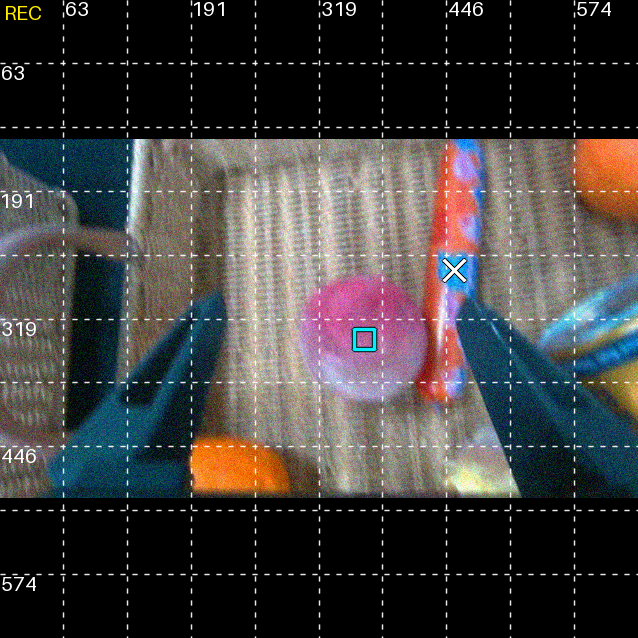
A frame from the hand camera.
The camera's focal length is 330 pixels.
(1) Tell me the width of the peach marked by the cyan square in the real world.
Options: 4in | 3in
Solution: 3in
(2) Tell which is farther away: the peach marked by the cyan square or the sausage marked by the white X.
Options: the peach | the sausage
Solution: the sausage
